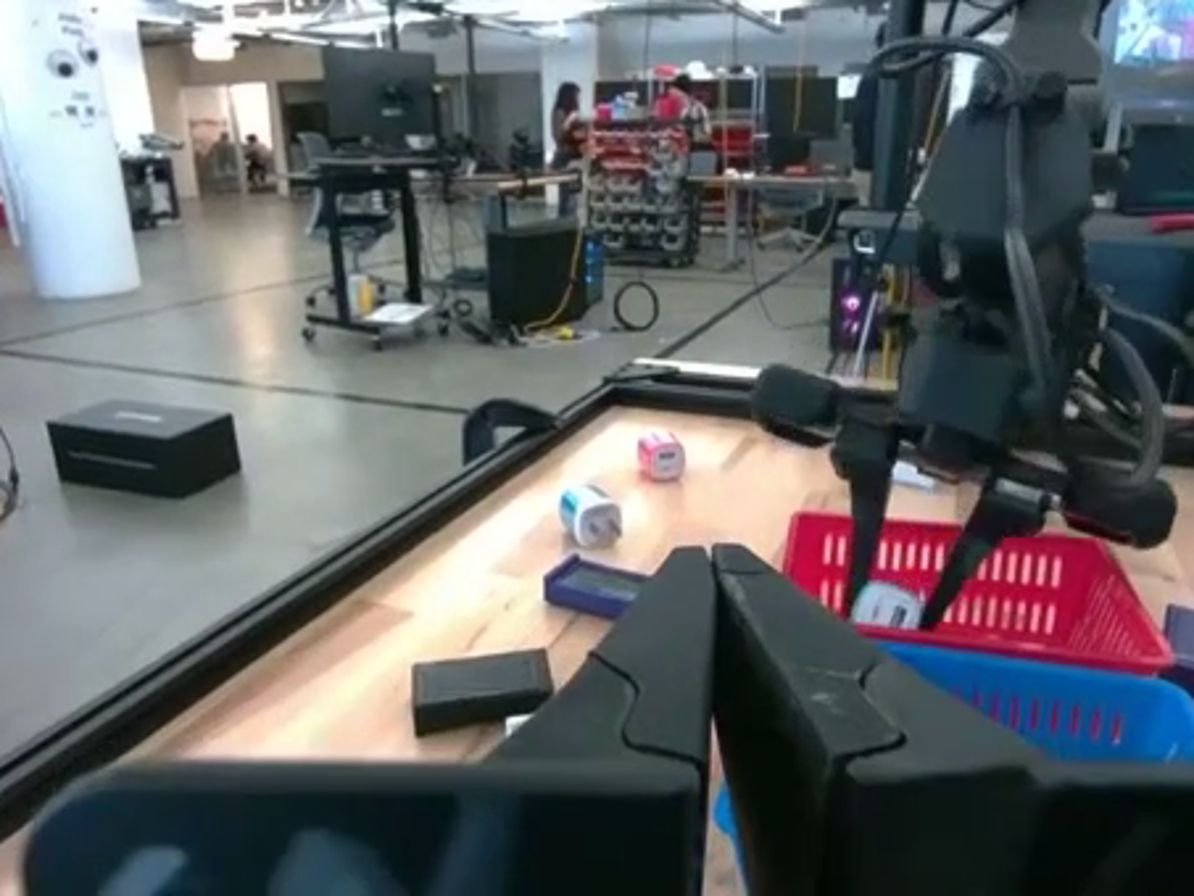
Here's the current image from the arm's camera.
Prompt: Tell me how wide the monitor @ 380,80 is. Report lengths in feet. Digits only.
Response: 1.5

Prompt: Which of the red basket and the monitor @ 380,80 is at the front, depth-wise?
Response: red basket

